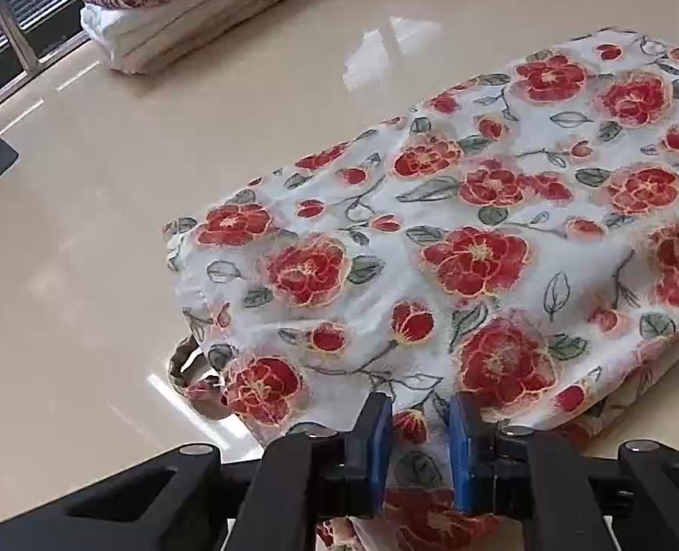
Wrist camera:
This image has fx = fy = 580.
* **distance camera to the spot at 353,280 (centimetres):** 18
* **the spot at 427,206 range from camera (centimetres):** 20
* **the spot at 595,2 camera distance (centimetres):** 31
* **measured depth of the spot at 674,36 (centimetres):** 26
